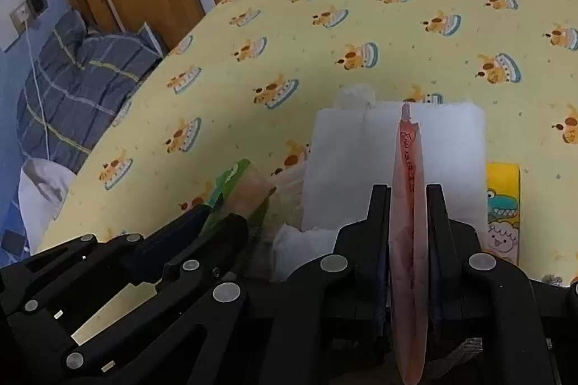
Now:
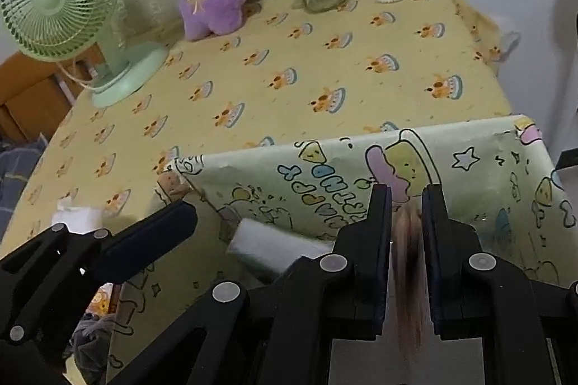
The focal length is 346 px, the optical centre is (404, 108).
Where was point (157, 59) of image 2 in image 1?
out of view
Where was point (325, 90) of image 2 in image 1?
out of view
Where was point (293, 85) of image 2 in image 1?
out of view
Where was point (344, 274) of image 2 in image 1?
on the gripper
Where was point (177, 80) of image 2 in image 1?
out of view
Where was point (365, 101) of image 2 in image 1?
out of view
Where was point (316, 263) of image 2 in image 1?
on the gripper
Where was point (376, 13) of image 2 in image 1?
out of view
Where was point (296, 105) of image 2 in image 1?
out of view
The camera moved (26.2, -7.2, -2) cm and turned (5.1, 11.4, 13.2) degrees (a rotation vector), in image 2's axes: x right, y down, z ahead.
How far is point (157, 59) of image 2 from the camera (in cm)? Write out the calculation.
Same point in image 1: out of view, so can't triangulate
Estimated depth ~ 46.3 cm
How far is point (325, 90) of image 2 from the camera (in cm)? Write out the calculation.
Same point in image 1: out of view, so can't triangulate
Estimated depth ~ 35.2 cm
